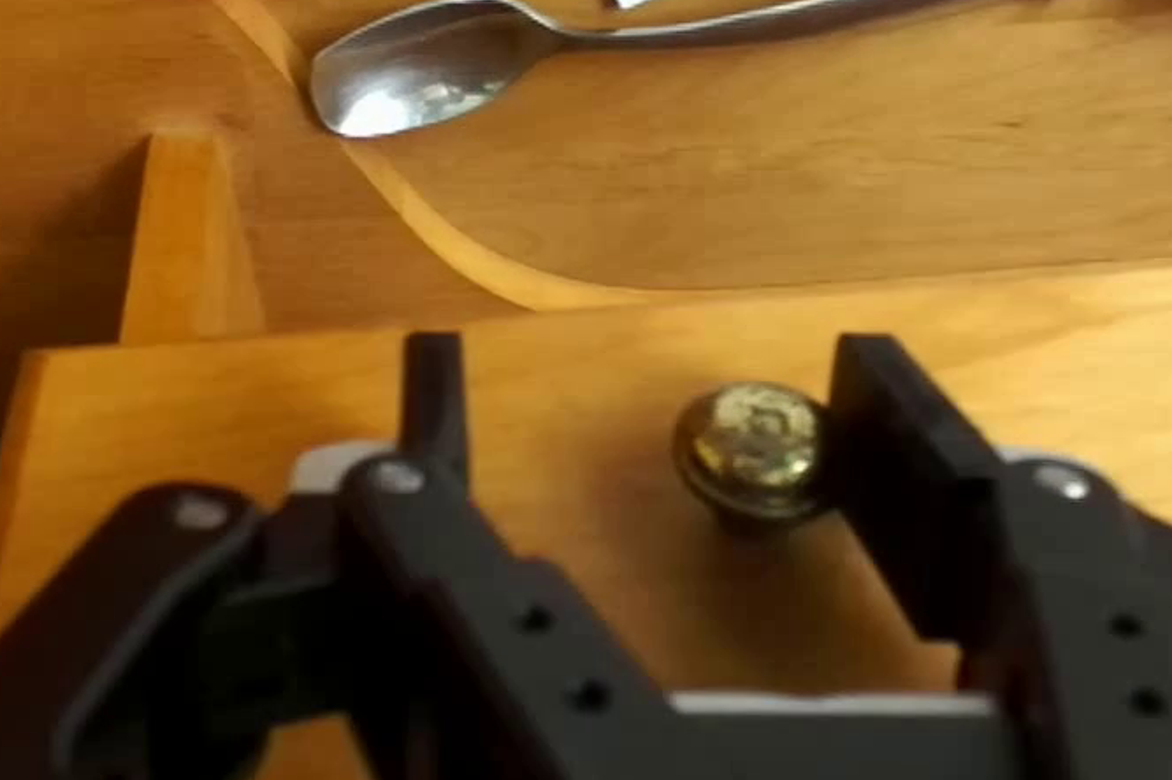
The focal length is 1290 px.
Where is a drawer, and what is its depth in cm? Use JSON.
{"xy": [1134, 392], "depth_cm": 17.7}
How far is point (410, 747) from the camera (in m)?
0.107
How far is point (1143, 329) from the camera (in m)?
0.185
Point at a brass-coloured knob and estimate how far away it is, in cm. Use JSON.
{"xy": [749, 445], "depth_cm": 16.2}
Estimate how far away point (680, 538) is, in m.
0.164
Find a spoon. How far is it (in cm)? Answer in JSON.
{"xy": [429, 67], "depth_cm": 34.5}
